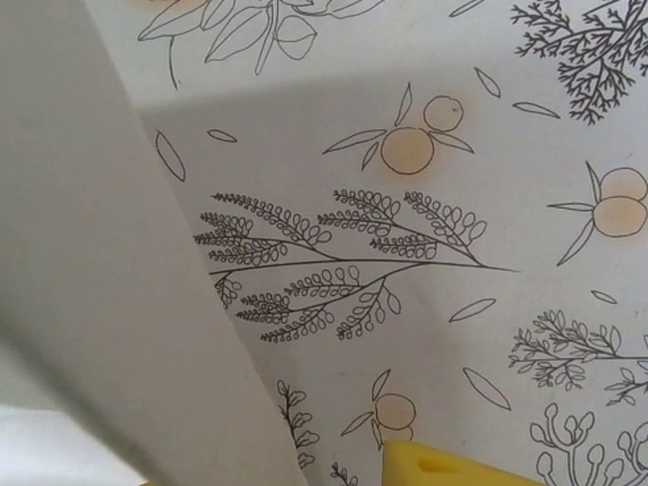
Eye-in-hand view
Pixel 337,404 lies at roughly 12.1cm from the camera.
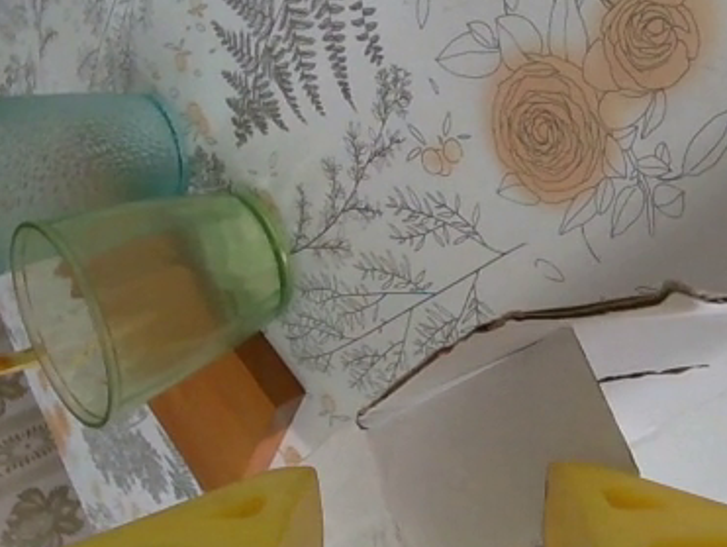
Pixel 328,4 lies at roughly 26.7cm from the camera.
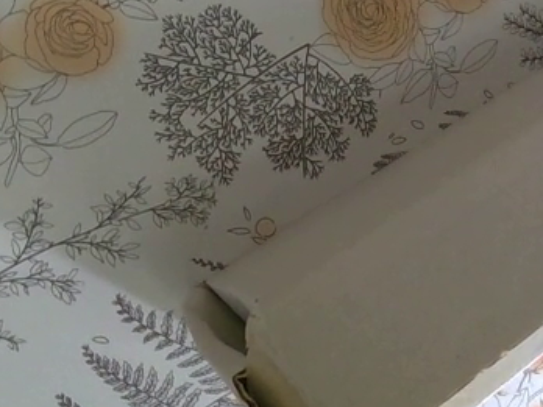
Pixel 320,86 lies at roughly 22.5cm from the camera.
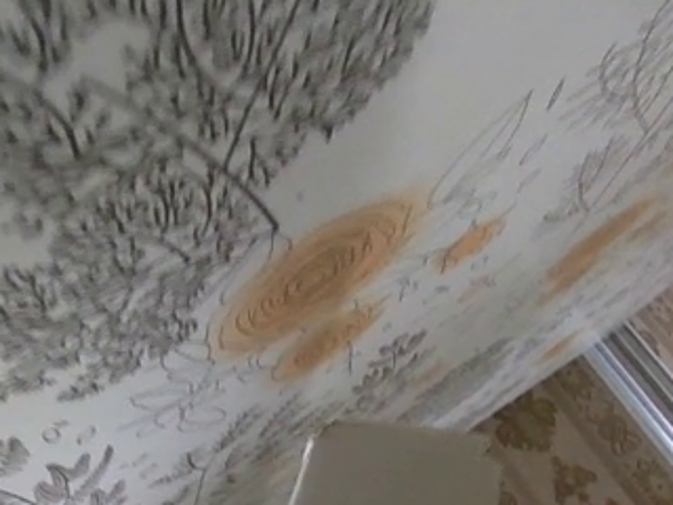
Pixel 15,112 lies at roughly 6.3cm from the camera.
